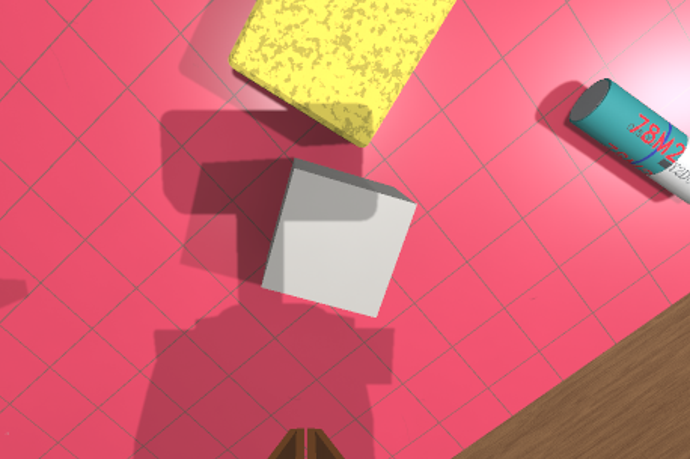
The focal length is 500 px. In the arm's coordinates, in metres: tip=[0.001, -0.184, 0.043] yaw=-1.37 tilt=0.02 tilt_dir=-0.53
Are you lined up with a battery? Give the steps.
Battery: pixel (636, 136)
Where the gripper would land: (301, 292)
Gap right in the picture: about 0.140 m
Gap up in the picture: about 0.057 m
Picture right, in the arm's axes = (cos(yaw), sin(yaw)) = (cos(-1.37), sin(-1.37)) = (0.199, -0.980)
Picture up, in the arm's axes = (-sin(yaw), cos(yaw)) = (0.980, 0.199)
Move = gap right * picture right + gap up * picture up = 0.140 * (0.199, -0.980) + 0.057 * (0.980, 0.199) = (0.084, -0.126) m
Goal = tip + move = (0.001, -0.184) + (0.084, -0.126) = (0.085, -0.310) m
Distance to move = sqrt(0.084^2 + (-0.126)^2) = 0.151 m
Lined up (within 0.02 m)? 0.151 >= 0.02, so no
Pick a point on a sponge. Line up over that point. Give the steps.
Sponge: pixel (338, 53)
Where the gripper would land: (301, 292)
Gap right in the picture: about 0.015 m
Gap up in the picture: about 0.088 m
Picture right, in the arm's axes = (cos(yaw), sin(yaw)) = (cos(-1.37), sin(-1.37)) = (0.199, -0.980)
Picture up, in the arm's axes = (-sin(yaw), cos(yaw)) = (0.980, 0.199)
Move = gap right * picture right + gap up * picture up = 0.015 * (0.199, -0.980) + 0.088 * (0.980, 0.199) = (0.089, 0.003) m
Goal = tip + move = (0.001, -0.184) + (0.089, 0.003) = (0.090, -0.181) m
Distance to move = sqrt(0.089^2 + 0.003^2) = 0.089 m
Lined up before the move (within 0.02 m)? 0.089 >= 0.02, so no
